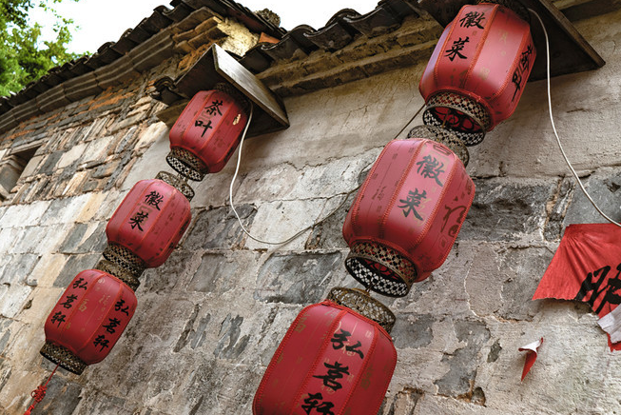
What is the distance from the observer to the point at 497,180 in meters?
2.71

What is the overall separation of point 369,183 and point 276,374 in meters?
0.79

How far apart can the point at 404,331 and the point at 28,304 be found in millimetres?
4055

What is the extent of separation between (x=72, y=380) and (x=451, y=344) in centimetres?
299

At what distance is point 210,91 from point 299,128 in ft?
2.31

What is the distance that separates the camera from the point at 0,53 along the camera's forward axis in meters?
13.5

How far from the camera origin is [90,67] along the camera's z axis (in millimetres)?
7501

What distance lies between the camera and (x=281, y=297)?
331cm

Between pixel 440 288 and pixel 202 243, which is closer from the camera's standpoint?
pixel 440 288

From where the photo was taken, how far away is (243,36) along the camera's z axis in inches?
226

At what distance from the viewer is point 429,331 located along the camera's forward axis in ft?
8.27

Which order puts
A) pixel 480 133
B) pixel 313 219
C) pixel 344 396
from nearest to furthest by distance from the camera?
1. pixel 344 396
2. pixel 480 133
3. pixel 313 219

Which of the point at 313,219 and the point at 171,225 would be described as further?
the point at 171,225

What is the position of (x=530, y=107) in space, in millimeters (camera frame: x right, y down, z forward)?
(1047, -479, 2817)

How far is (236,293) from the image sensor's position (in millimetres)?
3610

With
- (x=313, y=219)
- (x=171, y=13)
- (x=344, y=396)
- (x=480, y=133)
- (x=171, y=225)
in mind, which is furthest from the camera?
(x=171, y=13)

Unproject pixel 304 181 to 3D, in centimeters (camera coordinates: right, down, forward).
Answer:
(-3, -17, 383)

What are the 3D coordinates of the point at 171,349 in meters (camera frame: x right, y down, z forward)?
(-0.81, 0.84, 3.71)

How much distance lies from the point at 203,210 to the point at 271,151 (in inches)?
27.0

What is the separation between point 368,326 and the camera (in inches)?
87.8

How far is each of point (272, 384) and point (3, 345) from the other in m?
4.09

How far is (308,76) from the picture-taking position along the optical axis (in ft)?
13.9
